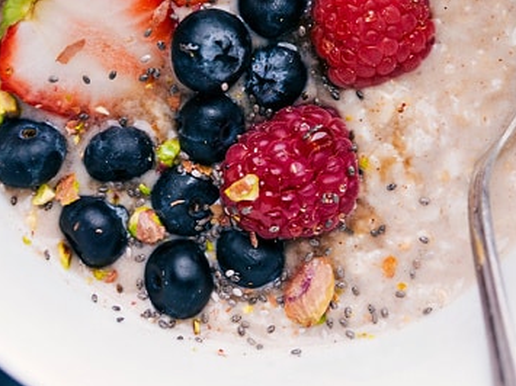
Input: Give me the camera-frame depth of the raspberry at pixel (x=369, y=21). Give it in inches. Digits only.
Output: 13.2
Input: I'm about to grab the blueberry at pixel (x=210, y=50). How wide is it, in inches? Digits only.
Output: 0.5
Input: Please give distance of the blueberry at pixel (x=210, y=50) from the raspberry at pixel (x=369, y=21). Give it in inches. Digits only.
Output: 1.1
